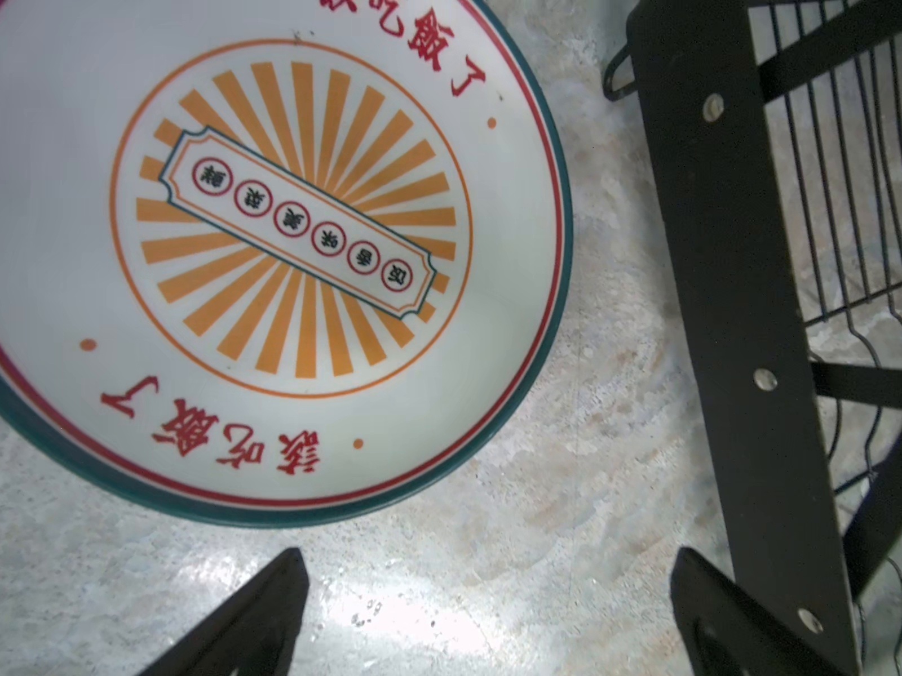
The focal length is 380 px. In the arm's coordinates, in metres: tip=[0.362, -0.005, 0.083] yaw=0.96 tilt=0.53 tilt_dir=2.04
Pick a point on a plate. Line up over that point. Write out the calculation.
Plate: at (265, 200)
Where the gripper would land: (438, 471)
Offset right in the image ≈ -0.065 m
Offset up in the image ≈ 0.102 m
Image right, in the arm's axes = (cos(yaw), sin(yaw)) = (cos(0.96), sin(0.96)) = (0.574, 0.819)
Image up, in the arm's axes = (-sin(yaw), cos(yaw)) = (-0.819, 0.574)
Move = offset right × image right + offset up × image up = -0.065 × (0.574, 0.819) + 0.102 × (-0.819, 0.574) = (-0.121, 0.005) m
Target = tip + move = (0.362, -0.005) + (-0.121, 0.005) = (0.241, 0.000) m
Distance to move = √((-0.121)² + 0.005²) = 0.121 m
Already lined up (within 0.02 m)? 0.121 ≥ 0.02, so no
